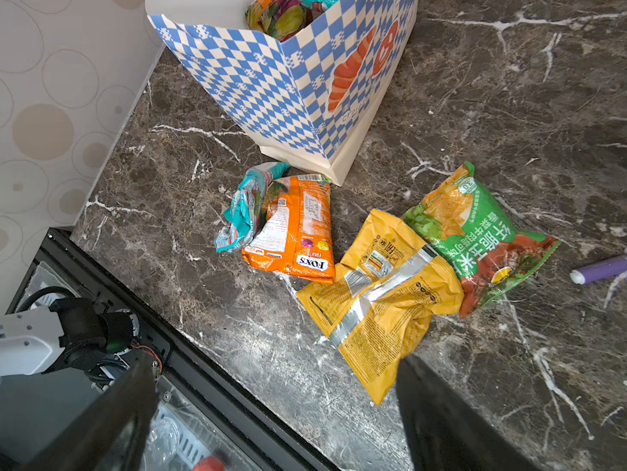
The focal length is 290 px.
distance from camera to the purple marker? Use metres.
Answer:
0.322
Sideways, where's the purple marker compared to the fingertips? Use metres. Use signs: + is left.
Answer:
-0.347
